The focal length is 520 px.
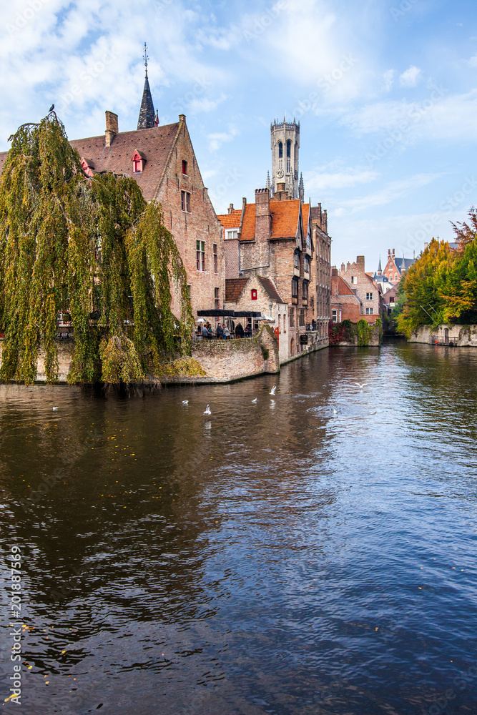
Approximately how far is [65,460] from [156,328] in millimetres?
10730

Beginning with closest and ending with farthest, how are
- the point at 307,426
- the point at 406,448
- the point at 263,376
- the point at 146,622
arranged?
1. the point at 146,622
2. the point at 406,448
3. the point at 307,426
4. the point at 263,376

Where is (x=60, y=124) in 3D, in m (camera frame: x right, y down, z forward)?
(-7.42, -9.70, 21.56)

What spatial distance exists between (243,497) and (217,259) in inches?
1072

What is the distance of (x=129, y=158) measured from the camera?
32625mm

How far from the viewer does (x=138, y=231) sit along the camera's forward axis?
2194cm

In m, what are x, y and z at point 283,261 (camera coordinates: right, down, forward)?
(3.56, -7.61, 40.91)

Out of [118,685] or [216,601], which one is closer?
[118,685]

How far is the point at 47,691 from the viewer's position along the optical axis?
17.8 ft

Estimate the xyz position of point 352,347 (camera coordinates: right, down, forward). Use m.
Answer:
(13.48, -1.14, 61.31)

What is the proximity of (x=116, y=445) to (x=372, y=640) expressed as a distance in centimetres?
1000

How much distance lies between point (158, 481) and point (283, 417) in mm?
7787

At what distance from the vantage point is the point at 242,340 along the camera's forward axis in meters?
28.0

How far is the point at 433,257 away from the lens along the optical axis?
7006cm

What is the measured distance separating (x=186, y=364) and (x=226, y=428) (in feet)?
28.0

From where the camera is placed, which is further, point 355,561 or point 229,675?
point 355,561

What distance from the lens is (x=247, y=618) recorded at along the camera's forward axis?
659 centimetres

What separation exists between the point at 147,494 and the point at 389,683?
6342mm

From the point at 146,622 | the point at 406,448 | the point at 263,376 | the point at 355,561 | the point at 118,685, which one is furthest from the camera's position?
the point at 263,376

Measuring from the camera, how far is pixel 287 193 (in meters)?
48.0

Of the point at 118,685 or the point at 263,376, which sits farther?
the point at 263,376

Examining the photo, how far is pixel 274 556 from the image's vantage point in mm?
8102

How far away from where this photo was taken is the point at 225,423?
1747cm
